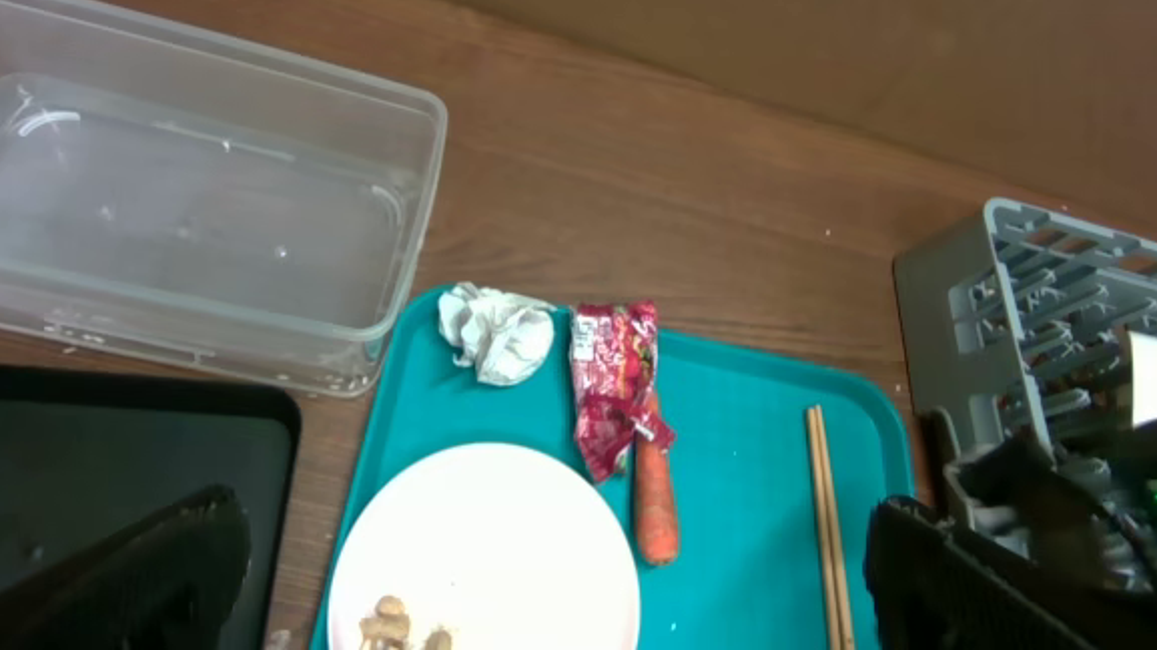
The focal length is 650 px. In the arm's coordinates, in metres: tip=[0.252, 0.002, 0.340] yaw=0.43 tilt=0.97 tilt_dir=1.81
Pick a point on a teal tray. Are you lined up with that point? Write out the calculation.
Teal tray: at (738, 596)
Going straight down, the gripper lands at: (401, 604)
Gap right in the picture ~ 0.226 m
Gap up in the picture ~ 0.009 m
Picture right, in the arm's axes = (cos(yaw), sin(yaw)) = (cos(0.43), sin(0.43)) = (0.909, 0.417)
Picture up, in the arm's axes = (-sin(yaw), cos(yaw)) = (-0.417, 0.909)
Move = gap right * picture right + gap up * picture up = 0.226 * (0.909, 0.417) + 0.009 * (-0.417, 0.909) = (0.202, 0.102) m
New position = tip + move = (0.252, 0.002) + (0.202, 0.102) = (0.454, 0.104) m
Length of the move = sqrt(0.202**2 + 0.102**2) = 0.226 m
Lined up (within 0.02 m)? 0.226 >= 0.02, so no
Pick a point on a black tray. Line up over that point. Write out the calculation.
Black tray: at (61, 452)
Going straight down, the gripper lands at: (401, 604)
Gap right in the picture ~ -0.207 m
Gap up in the picture ~ 0.077 m
Picture right, in the arm's axes = (cos(yaw), sin(yaw)) = (cos(0.43), sin(0.43)) = (0.909, 0.417)
Picture up, in the arm's axes = (-sin(yaw), cos(yaw)) = (-0.417, 0.909)
Move = gap right * picture right + gap up * picture up = -0.207 * (0.909, 0.417) + 0.077 * (-0.417, 0.909) = (-0.220, -0.016) m
New position = tip + move = (0.252, 0.002) + (-0.220, -0.016) = (0.032, -0.014) m
Length of the move = sqrt((-0.220)**2 + (-0.016)**2) = 0.221 m
Lined up already (within 0.02 m)? 0.221 >= 0.02, so no
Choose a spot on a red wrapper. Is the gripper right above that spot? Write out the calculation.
Red wrapper: at (612, 328)
Going straight down, the gripper lands at: (401, 604)
Gap right in the picture ~ 0.128 m
Gap up in the picture ~ 0.184 m
Picture right, in the arm's axes = (cos(yaw), sin(yaw)) = (cos(0.43), sin(0.43)) = (0.909, 0.417)
Picture up, in the arm's axes = (-sin(yaw), cos(yaw)) = (-0.417, 0.909)
Move = gap right * picture right + gap up * picture up = 0.128 * (0.909, 0.417) + 0.184 * (-0.417, 0.909) = (0.040, 0.221) m
New position = tip + move = (0.252, 0.002) + (0.040, 0.221) = (0.292, 0.223) m
Length of the move = sqrt(0.040**2 + 0.221**2) = 0.225 m
Lined up (within 0.02 m)? 0.225 >= 0.02, so no
